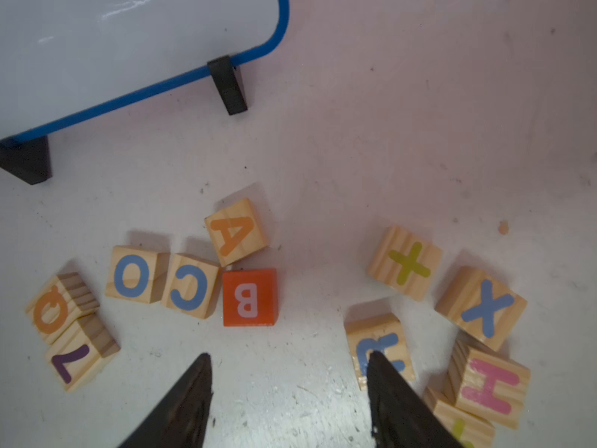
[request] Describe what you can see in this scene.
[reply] Several small lettered blocks, mostly plain wood, are scattered on a pale flat surface. Part of a white object with a blue rim and black feet is at the top left. Two dark gripper fingers reach in from the bottom edge.
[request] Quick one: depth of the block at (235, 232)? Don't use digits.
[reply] one hundred fifty millimetres
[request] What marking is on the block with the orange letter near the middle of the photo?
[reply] A letter A
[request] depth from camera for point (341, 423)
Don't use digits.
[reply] one hundred fifty millimetres
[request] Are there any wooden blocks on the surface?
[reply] Yes, there are wooden blocks on the surface.
